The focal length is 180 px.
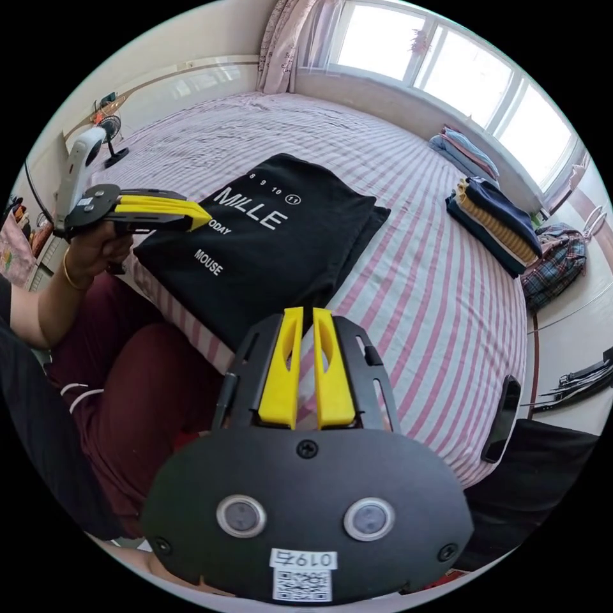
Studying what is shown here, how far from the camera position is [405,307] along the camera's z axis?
0.38 metres

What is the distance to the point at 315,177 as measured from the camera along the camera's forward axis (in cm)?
46.3

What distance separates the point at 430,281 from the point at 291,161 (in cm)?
55.8

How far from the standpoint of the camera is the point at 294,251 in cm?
37.0

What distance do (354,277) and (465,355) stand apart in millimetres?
347

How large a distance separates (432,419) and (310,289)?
37.5 centimetres

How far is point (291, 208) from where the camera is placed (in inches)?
16.79

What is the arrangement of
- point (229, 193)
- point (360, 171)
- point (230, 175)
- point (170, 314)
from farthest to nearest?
point (360, 171), point (230, 175), point (229, 193), point (170, 314)

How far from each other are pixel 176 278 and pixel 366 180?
724 mm

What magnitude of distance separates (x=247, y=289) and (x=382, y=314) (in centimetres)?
27.5

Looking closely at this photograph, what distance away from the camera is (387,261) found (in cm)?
42.3

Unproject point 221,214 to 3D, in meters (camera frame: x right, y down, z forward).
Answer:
(-0.214, -0.238, 0.379)

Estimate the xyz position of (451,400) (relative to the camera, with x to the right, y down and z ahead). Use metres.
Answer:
(0.325, 0.200, 0.295)

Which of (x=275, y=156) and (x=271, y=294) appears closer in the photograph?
(x=271, y=294)

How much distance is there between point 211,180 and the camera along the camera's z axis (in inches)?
18.96

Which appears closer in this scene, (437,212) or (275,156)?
(275,156)

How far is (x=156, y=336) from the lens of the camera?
33.2cm

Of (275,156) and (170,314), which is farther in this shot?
(275,156)

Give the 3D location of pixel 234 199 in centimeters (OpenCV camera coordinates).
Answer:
(-19.6, -30.1, 40.8)

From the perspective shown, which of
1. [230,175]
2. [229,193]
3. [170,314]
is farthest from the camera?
[230,175]

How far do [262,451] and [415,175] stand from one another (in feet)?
3.87

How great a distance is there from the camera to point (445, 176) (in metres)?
0.83

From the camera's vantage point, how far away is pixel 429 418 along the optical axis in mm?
283
